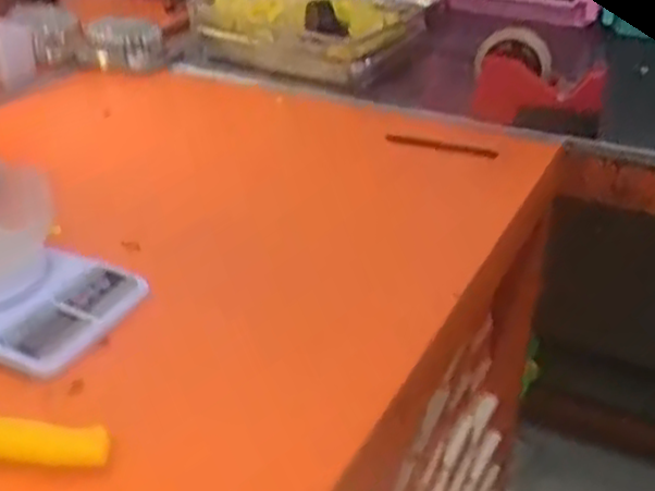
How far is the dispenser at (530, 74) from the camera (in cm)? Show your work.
Edges: (474, 75), (607, 75)
Physical size ~ 16.1 cm
Size in pixels = 607 - 474 = 133 px
Focal length ~ 820 px
Distance from the camera = focal length * physical size / size in pixels = 820 * 16.1 / 133 = 99.3 cm
